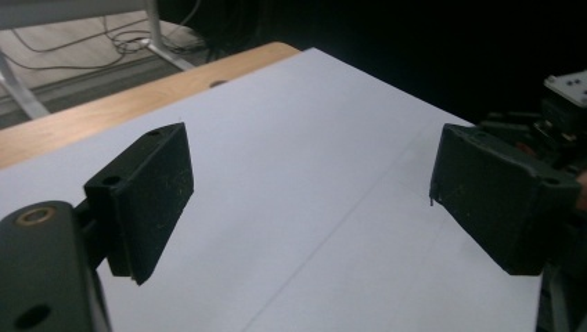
Q1. Along the viewing direction, how far away is point (364, 287) (cm)? A rough figure will do. Number only.
A1. 28

Q2. is point (49, 180) more distant from the lens than point (62, 69)
Reply YES or NO.
A2. NO

Q3. Which has more distance from the camera: point (47, 29) or point (43, 76)?
A3. point (47, 29)

